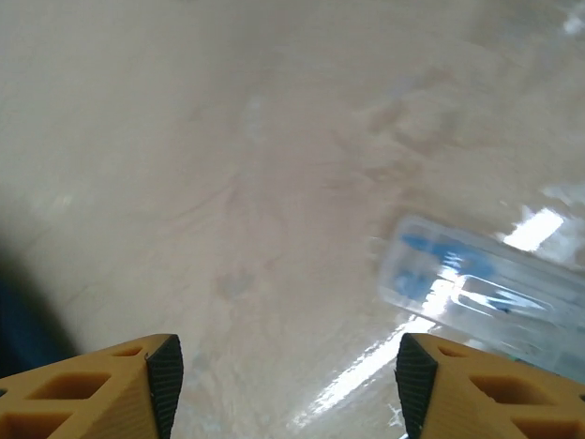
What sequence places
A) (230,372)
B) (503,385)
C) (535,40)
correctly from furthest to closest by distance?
1. (230,372)
2. (535,40)
3. (503,385)

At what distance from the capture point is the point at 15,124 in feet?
0.730

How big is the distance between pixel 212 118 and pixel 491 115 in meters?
0.135

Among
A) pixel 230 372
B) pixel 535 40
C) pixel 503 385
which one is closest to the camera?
pixel 503 385

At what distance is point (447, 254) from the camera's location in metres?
0.178

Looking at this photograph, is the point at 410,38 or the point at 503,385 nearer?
the point at 503,385

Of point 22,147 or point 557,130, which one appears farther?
point 22,147

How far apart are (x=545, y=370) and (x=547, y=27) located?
0.500 ft

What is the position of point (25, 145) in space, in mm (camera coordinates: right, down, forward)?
(-165, -45, 223)

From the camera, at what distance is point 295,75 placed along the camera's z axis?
7.08 inches

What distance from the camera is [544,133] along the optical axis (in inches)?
6.27

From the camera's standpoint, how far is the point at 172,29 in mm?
190

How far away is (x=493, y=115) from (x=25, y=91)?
25.7 cm

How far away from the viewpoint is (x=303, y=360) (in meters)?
0.205

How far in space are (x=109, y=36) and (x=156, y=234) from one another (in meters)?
0.112

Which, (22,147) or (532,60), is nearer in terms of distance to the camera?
(532,60)

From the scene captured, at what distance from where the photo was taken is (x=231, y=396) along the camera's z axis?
0.723 feet

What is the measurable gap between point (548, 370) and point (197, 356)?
188 millimetres

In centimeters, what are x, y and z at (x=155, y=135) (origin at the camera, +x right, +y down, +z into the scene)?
(-7.6, -4.7, 20.2)

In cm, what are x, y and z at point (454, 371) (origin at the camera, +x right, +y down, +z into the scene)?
(3.1, 3.0, 7.1)

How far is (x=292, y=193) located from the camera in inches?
7.49

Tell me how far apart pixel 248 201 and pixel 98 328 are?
13.6 cm

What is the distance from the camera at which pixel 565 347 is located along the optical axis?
0.172 m
